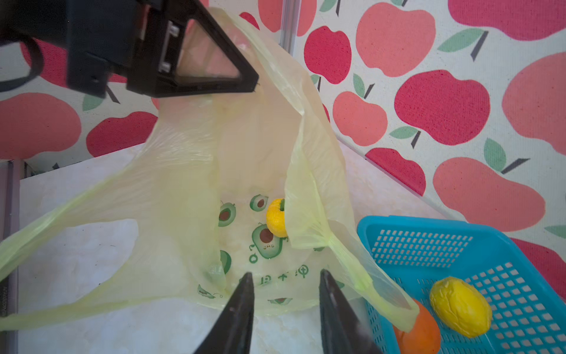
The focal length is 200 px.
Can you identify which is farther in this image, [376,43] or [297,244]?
[376,43]

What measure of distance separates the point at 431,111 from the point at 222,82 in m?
0.504

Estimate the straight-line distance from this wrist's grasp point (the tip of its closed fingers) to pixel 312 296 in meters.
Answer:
0.276

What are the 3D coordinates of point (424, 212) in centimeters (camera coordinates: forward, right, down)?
(47.9, 33.6, 10.0)

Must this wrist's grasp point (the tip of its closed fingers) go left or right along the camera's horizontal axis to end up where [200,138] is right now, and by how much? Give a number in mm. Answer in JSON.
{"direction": "left", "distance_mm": 77}

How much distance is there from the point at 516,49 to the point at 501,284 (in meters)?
0.376

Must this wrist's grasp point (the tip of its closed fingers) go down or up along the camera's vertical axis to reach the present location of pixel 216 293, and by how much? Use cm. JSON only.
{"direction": "down", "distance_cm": 13.1}

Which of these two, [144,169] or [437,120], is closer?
[144,169]

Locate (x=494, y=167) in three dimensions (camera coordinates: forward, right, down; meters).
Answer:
(0.417, 0.440, -0.003)

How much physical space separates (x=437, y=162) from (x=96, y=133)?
0.854 m

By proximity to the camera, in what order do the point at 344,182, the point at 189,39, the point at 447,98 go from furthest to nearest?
1. the point at 447,98
2. the point at 344,182
3. the point at 189,39

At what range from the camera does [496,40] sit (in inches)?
14.11

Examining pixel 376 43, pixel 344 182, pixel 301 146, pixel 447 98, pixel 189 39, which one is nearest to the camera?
pixel 189 39

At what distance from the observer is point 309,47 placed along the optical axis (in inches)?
25.85

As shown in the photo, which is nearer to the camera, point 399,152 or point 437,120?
point 437,120

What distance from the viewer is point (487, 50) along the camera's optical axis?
0.370 meters

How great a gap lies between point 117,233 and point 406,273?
535 millimetres

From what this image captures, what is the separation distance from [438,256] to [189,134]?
0.447 m

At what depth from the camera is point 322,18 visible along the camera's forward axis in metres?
0.587

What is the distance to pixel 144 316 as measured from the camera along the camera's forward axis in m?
0.280

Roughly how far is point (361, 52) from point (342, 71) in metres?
0.072

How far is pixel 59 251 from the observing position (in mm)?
321

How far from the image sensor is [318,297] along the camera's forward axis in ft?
1.072

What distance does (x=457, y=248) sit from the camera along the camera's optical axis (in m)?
0.353

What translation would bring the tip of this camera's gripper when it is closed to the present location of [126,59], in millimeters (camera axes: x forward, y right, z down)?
(7, -81, -103)

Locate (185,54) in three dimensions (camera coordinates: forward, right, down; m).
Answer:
(0.136, -0.069, -0.074)

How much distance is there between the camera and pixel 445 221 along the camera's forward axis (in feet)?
1.100
